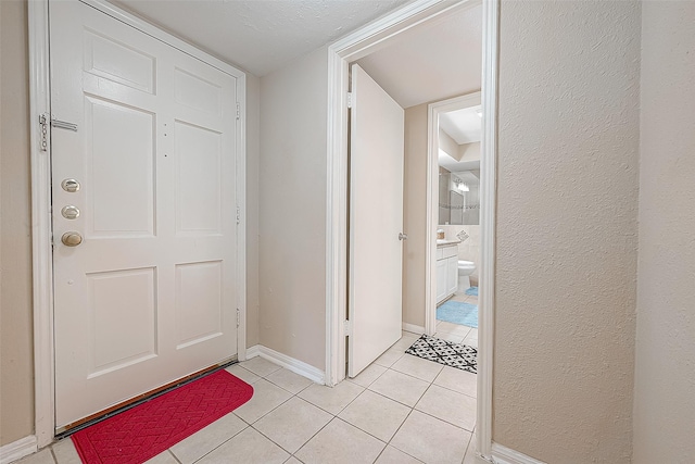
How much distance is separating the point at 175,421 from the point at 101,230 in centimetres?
102

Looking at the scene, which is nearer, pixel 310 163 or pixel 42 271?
pixel 42 271

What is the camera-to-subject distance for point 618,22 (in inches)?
34.4

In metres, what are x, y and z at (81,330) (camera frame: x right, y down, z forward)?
(-1.27, 0.47, 1.27)

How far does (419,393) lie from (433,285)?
1061 mm

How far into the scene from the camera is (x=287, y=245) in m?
1.87

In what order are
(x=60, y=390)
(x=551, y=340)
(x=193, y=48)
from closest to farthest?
(x=551, y=340)
(x=60, y=390)
(x=193, y=48)

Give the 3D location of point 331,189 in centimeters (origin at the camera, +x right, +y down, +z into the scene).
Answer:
(-10, -26, 163)

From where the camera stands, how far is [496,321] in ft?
3.58

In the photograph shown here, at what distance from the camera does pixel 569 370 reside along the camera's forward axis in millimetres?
961

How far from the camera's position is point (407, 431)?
1.28 metres

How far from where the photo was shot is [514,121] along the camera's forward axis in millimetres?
1052

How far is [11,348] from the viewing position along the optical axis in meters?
1.10

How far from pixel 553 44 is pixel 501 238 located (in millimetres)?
737

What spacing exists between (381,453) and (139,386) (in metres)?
1.33

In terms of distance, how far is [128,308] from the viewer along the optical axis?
142cm

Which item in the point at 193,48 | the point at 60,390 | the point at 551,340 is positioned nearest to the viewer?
the point at 551,340

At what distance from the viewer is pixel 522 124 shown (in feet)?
3.39

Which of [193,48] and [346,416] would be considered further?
[193,48]

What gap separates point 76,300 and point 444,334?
2.59 metres

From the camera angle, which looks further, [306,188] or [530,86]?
[306,188]

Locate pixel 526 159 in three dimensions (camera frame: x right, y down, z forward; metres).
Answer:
(0.69, -0.28, 1.03)

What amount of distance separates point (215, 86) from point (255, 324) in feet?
5.62
